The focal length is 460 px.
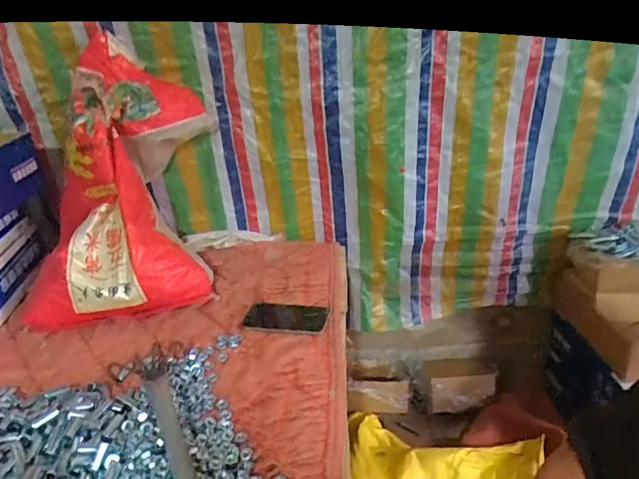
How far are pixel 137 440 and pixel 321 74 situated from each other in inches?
24.26

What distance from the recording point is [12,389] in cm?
68.7

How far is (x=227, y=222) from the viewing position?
1.04 metres

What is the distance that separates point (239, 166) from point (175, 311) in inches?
12.68

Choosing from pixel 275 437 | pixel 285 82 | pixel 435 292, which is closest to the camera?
pixel 275 437

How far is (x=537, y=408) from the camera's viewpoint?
1.12m

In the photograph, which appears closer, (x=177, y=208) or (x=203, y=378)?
(x=203, y=378)

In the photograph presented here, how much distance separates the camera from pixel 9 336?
0.79 metres

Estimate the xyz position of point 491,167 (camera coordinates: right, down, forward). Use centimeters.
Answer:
(36.9, -15.3, 98.2)

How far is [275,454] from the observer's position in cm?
58.8

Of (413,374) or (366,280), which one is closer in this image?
(366,280)

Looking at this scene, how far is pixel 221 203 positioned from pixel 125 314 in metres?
0.32

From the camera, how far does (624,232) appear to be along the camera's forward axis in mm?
950

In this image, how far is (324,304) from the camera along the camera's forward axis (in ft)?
2.77

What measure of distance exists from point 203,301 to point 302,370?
0.24 metres

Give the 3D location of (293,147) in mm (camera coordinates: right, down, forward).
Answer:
(-53, -186, 924)

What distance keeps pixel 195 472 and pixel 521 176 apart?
0.86 metres

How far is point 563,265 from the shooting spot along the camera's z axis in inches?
40.94

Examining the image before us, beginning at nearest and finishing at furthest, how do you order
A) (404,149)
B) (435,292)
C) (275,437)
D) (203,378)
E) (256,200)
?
(275,437) → (203,378) → (404,149) → (256,200) → (435,292)

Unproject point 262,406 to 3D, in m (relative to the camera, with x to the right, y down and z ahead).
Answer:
(-0.082, 0.240, 0.658)

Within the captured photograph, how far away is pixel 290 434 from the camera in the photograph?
0.61 meters

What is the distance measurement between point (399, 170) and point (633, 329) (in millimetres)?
625

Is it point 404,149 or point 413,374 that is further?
point 413,374
